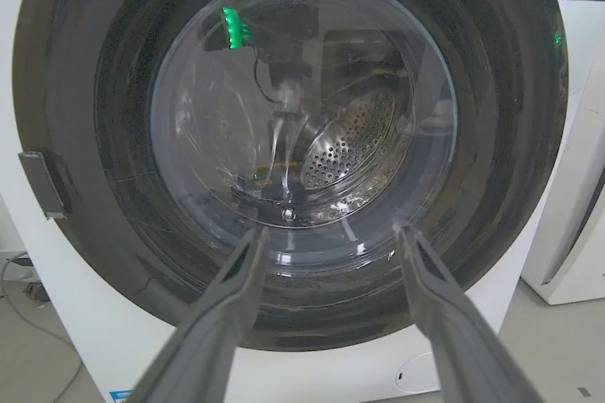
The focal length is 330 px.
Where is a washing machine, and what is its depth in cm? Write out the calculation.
Pixel: (326, 113)
Edge pixels: (5, 203), (541, 203)
Size in pixels = 541 - 5 = 536 px
True size ≈ 55.9 cm
Depth = focal length × true size / size in pixels = 330 × 55.9 / 536 = 34.4 cm
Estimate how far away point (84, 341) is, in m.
0.410
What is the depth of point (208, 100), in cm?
32.8
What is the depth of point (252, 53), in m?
0.316
